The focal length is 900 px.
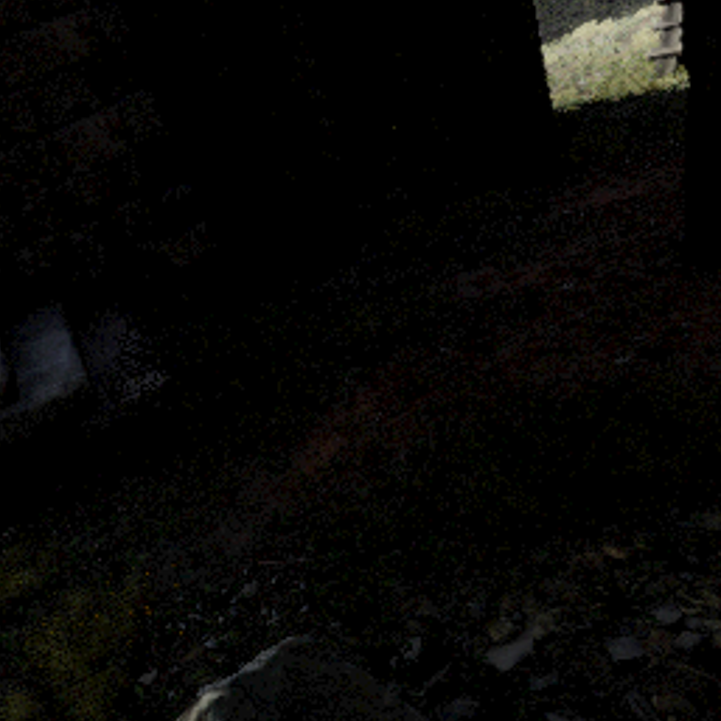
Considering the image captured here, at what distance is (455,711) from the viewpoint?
11.7 ft

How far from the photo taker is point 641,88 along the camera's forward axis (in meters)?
13.2

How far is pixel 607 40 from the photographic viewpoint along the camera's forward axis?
18700 millimetres

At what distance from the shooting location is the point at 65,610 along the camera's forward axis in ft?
17.4
